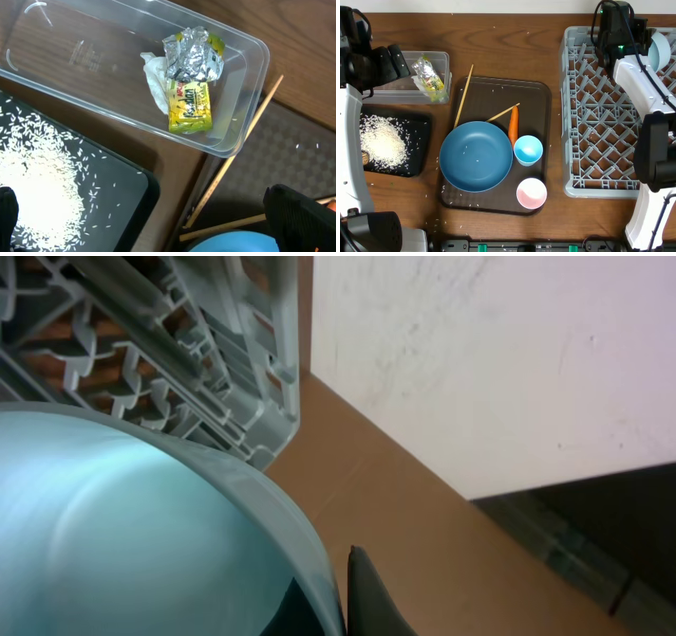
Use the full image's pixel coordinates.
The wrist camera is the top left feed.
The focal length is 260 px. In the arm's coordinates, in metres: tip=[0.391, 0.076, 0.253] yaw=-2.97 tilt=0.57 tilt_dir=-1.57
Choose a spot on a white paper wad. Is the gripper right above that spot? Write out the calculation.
White paper wad: pixel (156, 82)
Where the gripper would land: (119, 153)
Gap right in the picture ≈ 0.044 m
Gap up in the picture ≈ 0.092 m
Picture right, in the arm's axes = (cos(yaw), sin(yaw)) = (cos(-2.97), sin(-2.97)) = (-0.985, -0.171)
Picture up, in the arm's axes = (-sin(yaw), cos(yaw)) = (0.171, -0.985)
Move = gap right * picture right + gap up * picture up = 0.044 * (-0.985, -0.171) + 0.092 * (0.171, -0.985) = (-0.028, -0.098) m
New position = tip + move = (0.391, 0.076) + (-0.028, -0.098) = (0.363, -0.022) m
Distance to move = sqrt((-0.028)^2 + (-0.098)^2) = 0.102 m
Lined up (within 0.02 m)? 0.102 >= 0.02, so no
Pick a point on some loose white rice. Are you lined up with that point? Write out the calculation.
Loose white rice: pixel (35, 179)
Where the gripper would land: (119, 153)
Gap right in the picture ≈ -0.108 m
Gap up in the picture ≈ -0.035 m
Picture right, in the arm's axes = (cos(yaw), sin(yaw)) = (cos(-2.97), sin(-2.97)) = (-0.985, -0.171)
Picture up, in the arm's axes = (-sin(yaw), cos(yaw)) = (0.171, -0.985)
Move = gap right * picture right + gap up * picture up = -0.108 * (-0.985, -0.171) + (-0.035) * (0.171, -0.985) = (0.100, 0.053) m
New position = tip + move = (0.391, 0.076) + (0.100, 0.053) = (0.491, 0.129) m
Distance to move = sqrt(0.100^2 + 0.053^2) = 0.113 m
Lined up (within 0.02 m)? 0.113 >= 0.02, so no
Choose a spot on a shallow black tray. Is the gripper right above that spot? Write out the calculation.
Shallow black tray: pixel (123, 187)
Where the gripper would land: (119, 153)
Gap right in the picture ≈ 0.006 m
Gap up in the picture ≈ -0.046 m
Picture right, in the arm's axes = (cos(yaw), sin(yaw)) = (cos(-2.97), sin(-2.97)) = (-0.985, -0.171)
Picture up, in the arm's axes = (-sin(yaw), cos(yaw)) = (0.171, -0.985)
Move = gap right * picture right + gap up * picture up = 0.006 * (-0.985, -0.171) + (-0.046) * (0.171, -0.985) = (-0.014, 0.044) m
New position = tip + move = (0.391, 0.076) + (-0.014, 0.044) = (0.377, 0.120) m
Distance to move = sqrt((-0.014)^2 + 0.044^2) = 0.046 m
Lined up (within 0.02 m)? 0.046 >= 0.02, so no
